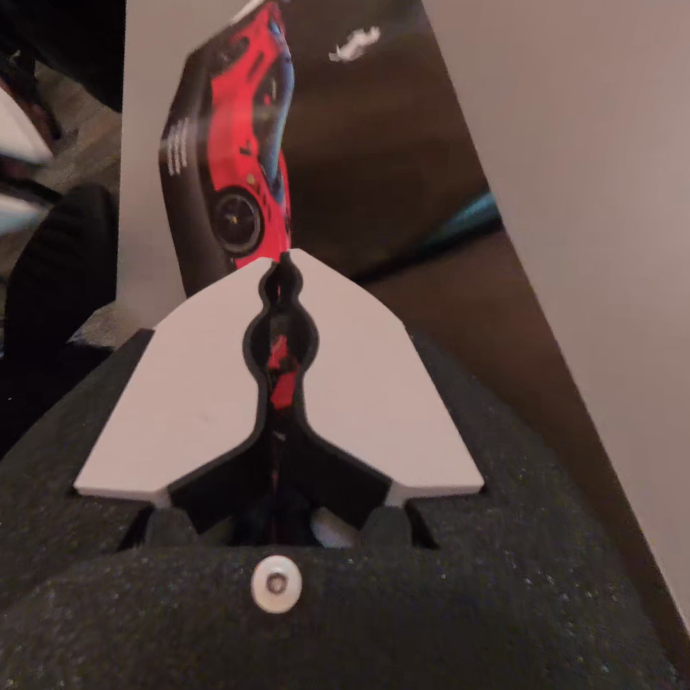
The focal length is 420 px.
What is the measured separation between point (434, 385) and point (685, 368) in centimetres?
7.7

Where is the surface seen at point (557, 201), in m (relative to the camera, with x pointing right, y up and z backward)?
(0.065, 0.046, -0.139)

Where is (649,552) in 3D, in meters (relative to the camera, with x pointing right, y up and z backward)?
(0.070, -0.047, -0.120)

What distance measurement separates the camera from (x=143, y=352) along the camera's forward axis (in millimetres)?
84

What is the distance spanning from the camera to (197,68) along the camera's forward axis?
0.752 feet

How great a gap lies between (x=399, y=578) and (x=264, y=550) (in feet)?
0.054

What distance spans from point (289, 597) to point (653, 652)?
1.61 inches

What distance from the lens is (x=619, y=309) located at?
0.423ft

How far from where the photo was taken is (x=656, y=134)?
5.14 inches

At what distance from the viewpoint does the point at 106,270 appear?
29.7 centimetres

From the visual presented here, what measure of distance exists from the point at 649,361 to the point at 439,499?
88 mm

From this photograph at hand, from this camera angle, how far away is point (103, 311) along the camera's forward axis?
30.5 cm

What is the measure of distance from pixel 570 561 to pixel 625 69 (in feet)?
0.479

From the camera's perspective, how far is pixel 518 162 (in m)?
0.146

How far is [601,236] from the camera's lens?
0.437ft

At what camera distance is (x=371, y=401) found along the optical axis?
3.18 inches

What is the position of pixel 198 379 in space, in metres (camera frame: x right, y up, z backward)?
(-0.029, -0.006, -0.081)
